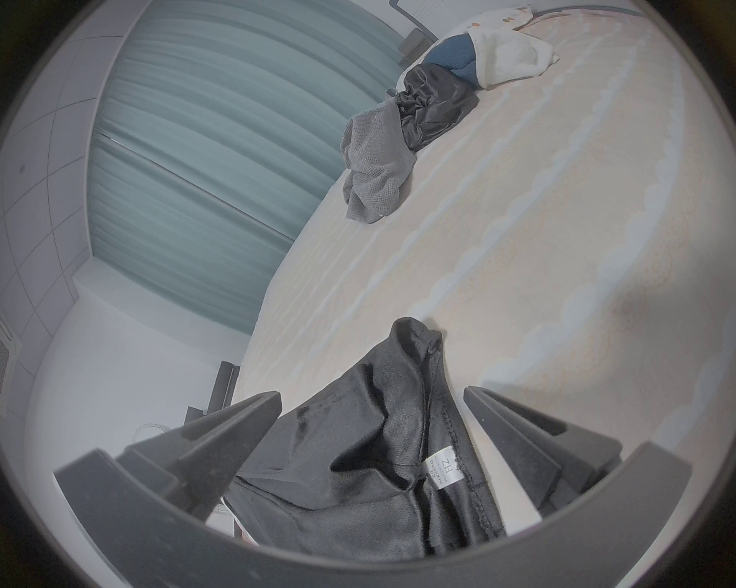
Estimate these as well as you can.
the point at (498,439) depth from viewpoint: 5.8 cm
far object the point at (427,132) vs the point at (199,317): The point at (199,317)
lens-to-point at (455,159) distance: 19.9 cm
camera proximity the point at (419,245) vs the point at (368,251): The point at (419,245)
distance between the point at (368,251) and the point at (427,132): 23.4 cm
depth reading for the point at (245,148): 103.9 cm
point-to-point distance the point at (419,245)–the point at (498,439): 16.8 cm
